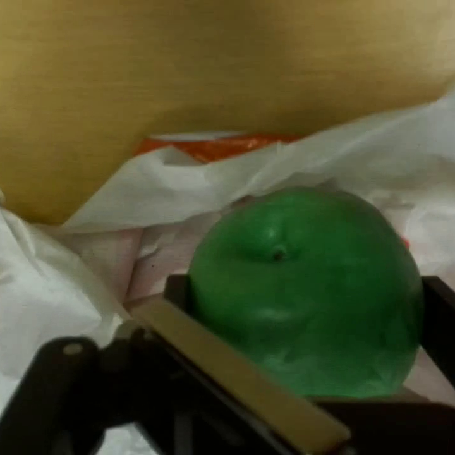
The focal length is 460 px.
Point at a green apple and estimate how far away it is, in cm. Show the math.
Position in the image: (303, 253)
Edge pixels: (223, 216), (413, 361)
Span in pixels = sqrt((413 - 223)**2 + (361 - 216)**2) = 239 px
Real span ~ 7.4 cm
Distance from the camera = focal length * real span / span in pixels = 460 * 7.4 / 239 = 14.2 cm
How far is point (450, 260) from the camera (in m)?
0.24
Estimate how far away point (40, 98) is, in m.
0.27
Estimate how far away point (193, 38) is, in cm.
24.1
